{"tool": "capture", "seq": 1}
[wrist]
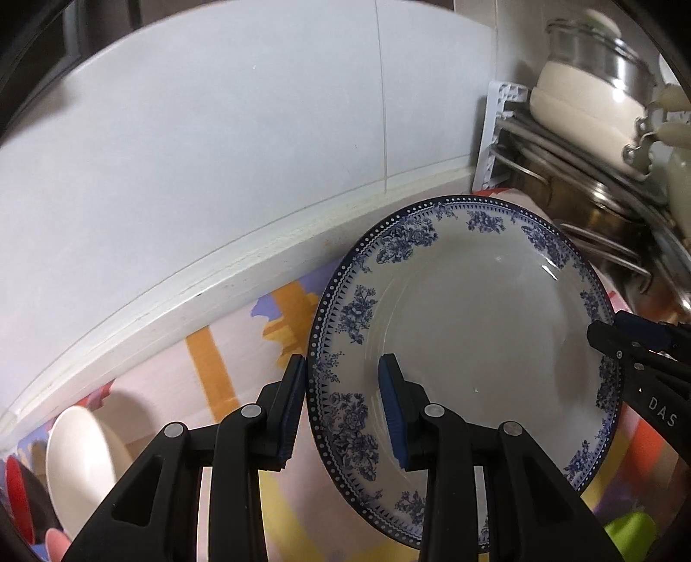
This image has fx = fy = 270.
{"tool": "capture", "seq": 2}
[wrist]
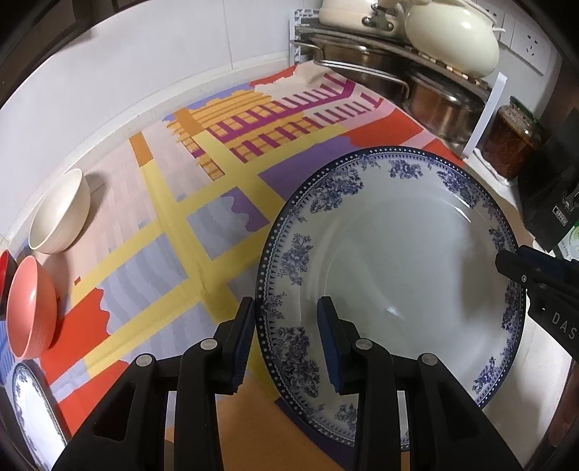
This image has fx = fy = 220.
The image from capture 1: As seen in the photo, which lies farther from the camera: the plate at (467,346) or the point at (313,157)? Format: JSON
{"answer": "point at (313,157)"}

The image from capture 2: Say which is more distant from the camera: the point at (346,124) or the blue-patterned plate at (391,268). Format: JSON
{"answer": "point at (346,124)"}

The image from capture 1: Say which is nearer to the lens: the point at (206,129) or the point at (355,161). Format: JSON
{"answer": "point at (206,129)"}

